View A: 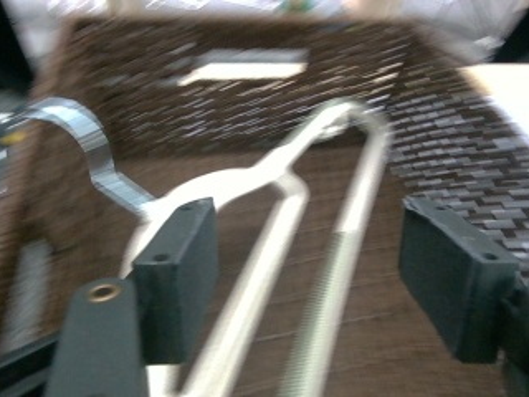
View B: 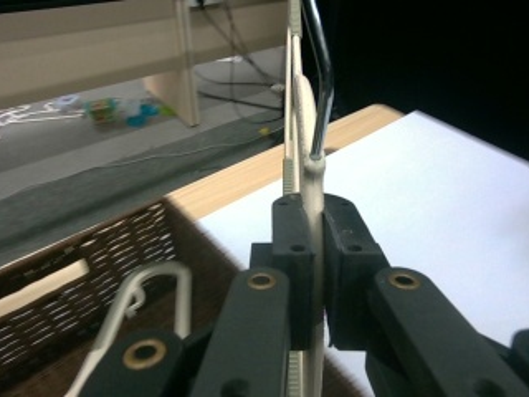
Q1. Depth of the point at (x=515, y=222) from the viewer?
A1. 20.2 inches

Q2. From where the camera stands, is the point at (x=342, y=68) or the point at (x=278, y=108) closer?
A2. The point at (x=342, y=68)

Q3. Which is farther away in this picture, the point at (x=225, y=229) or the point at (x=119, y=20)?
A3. The point at (x=119, y=20)

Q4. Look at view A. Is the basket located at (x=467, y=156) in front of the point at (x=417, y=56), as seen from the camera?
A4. Yep

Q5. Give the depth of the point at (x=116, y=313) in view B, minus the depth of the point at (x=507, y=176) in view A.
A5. 5.2 inches

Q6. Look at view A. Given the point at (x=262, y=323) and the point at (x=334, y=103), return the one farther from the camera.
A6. The point at (x=334, y=103)

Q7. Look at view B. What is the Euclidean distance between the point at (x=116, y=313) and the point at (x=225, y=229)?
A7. 7.3 inches

